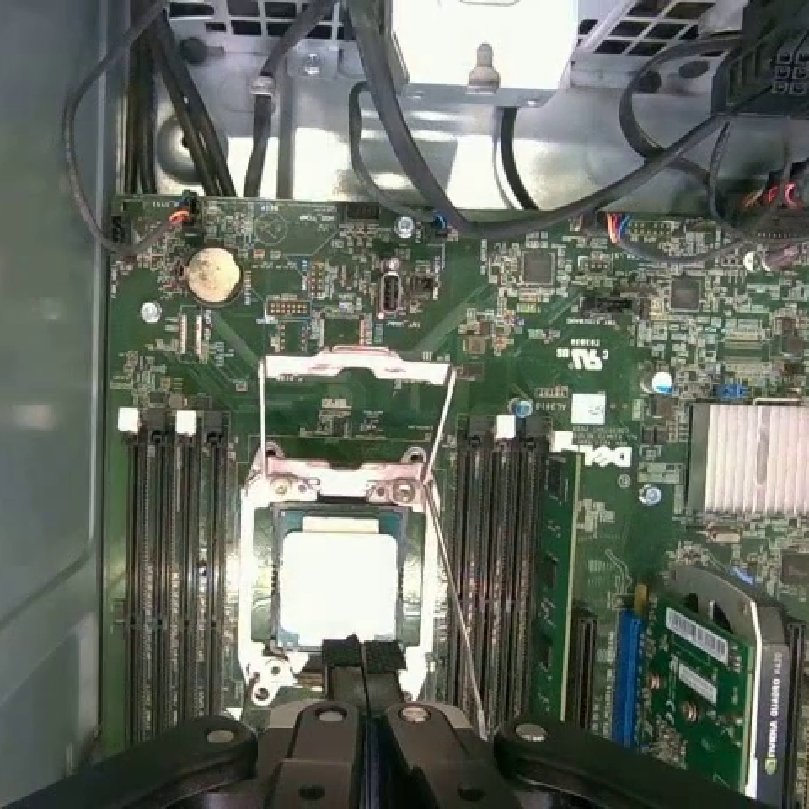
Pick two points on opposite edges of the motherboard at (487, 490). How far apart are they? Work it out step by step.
Physical size: about 18.3 cm
Endpoints: (472, 709), (504, 244)
Apparent size = sqrt((504 - 472)^2 + (709 - 244)^2) = 466 px
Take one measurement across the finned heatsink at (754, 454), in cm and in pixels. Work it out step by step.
Physical size: about 4.3 cm
Endpoints: (753, 515), (755, 405)
Apparent size = sqrt((755 - 753)^2 + (515 - 405)^2) = 110 px
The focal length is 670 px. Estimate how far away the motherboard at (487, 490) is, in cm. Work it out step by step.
Depth = focal length * physical size / apparent size = 670 * 18.3 / 466 = 26.3 cm
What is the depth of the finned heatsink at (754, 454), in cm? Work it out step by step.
Depth = focal length * physical size / apparent size = 670 * 4.3 / 110 = 26.2 cm
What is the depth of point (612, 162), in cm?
27.0
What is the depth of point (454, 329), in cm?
25.9
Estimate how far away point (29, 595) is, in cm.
19.8
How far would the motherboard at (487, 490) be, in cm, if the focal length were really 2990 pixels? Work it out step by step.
Depth = focal length * physical size / apparent size = 2990 * 18.3 / 466 = 117.4 cm
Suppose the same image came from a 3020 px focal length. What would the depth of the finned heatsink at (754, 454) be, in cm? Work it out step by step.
Depth = focal length * physical size / apparent size = 3020 * 4.3 / 110 = 118.1 cm
